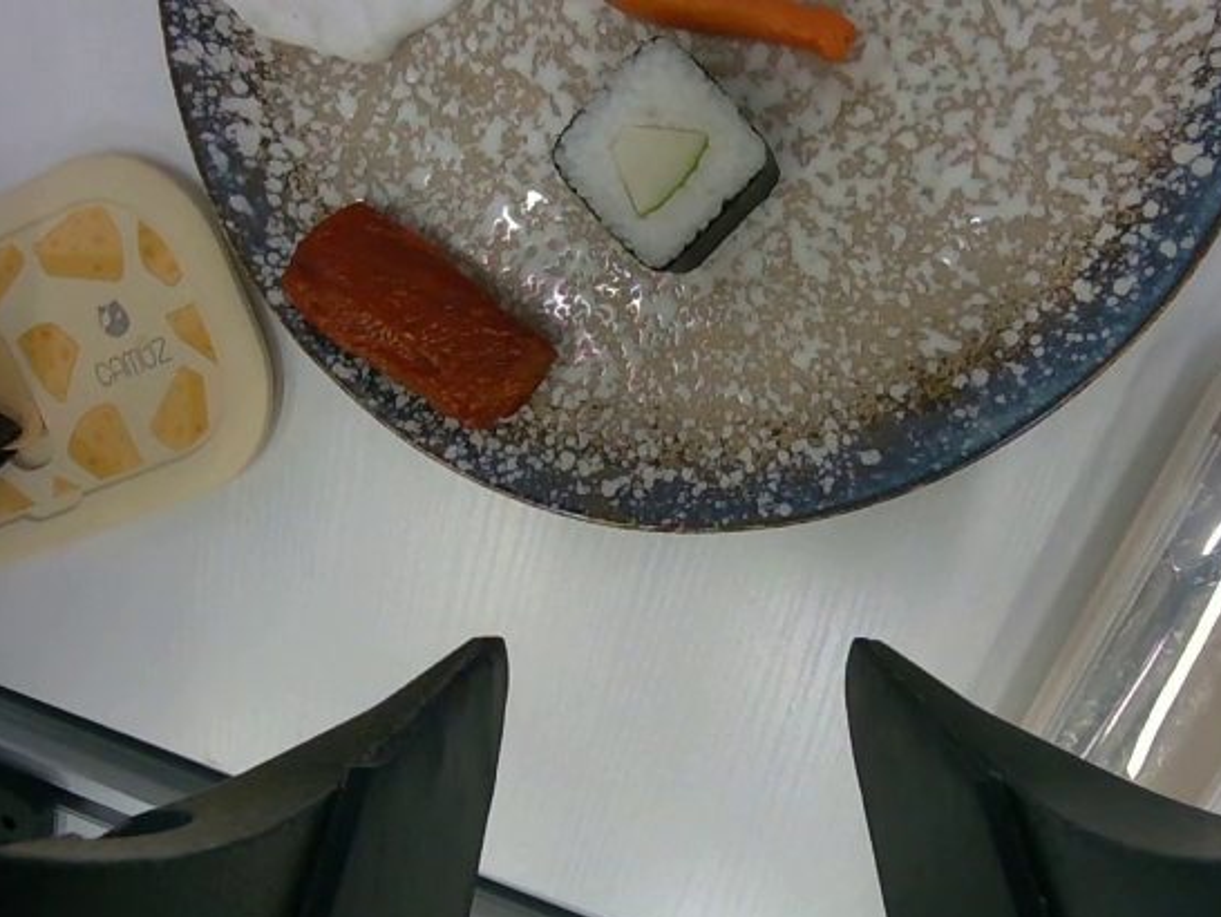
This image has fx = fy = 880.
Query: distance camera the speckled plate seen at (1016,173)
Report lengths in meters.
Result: Approximately 0.210 meters.
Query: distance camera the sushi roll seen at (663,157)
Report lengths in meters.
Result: Approximately 0.203 meters.
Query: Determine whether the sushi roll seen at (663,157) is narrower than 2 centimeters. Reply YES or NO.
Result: NO
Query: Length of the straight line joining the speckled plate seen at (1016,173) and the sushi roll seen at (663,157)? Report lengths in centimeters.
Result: Around 8.5 centimeters.
